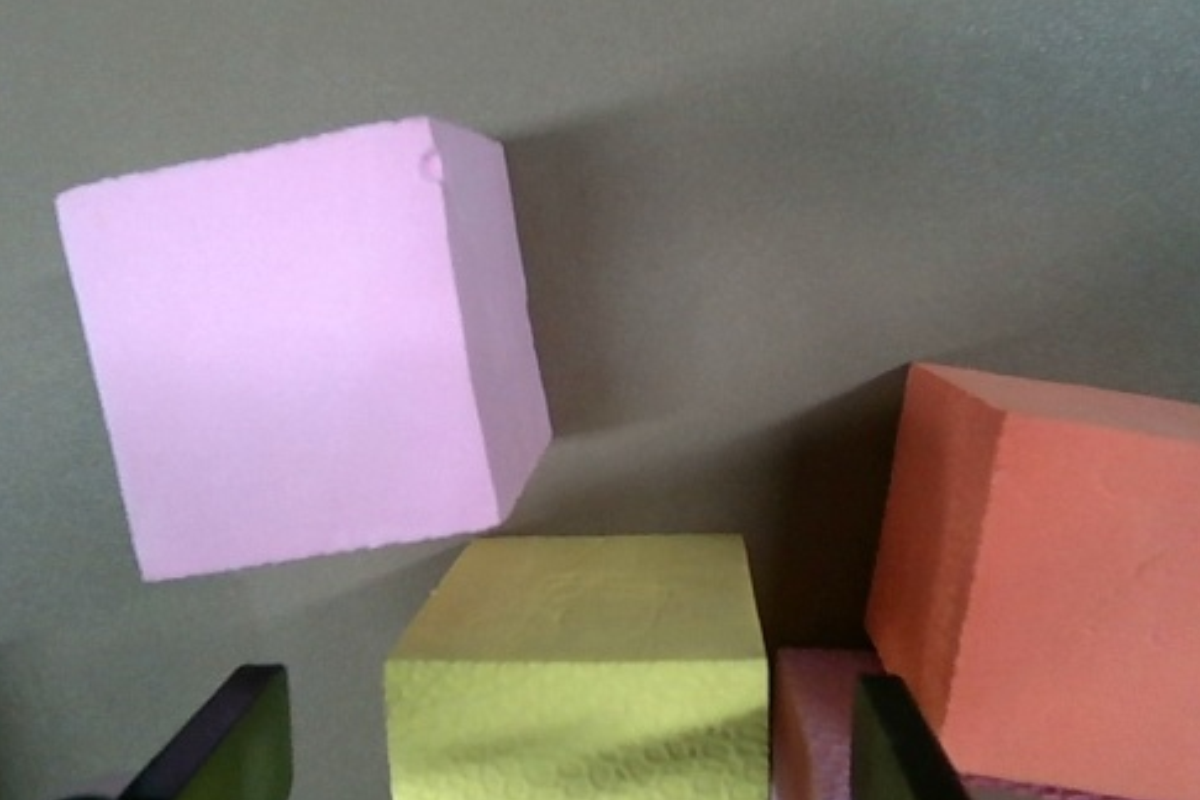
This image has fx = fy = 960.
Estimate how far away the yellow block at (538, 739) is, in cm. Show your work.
Actual size ≈ 6.0 cm
Endpoints: (389, 741), (767, 737)
Size in the image = √((767 - 389)² + (741 - 737)²) = 378 px
Depth = focal length · actual size / size in the image = 960 · 6.0 / 378 = 15.2 cm
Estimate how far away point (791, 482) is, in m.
0.208
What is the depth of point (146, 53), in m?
0.200
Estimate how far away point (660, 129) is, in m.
0.199
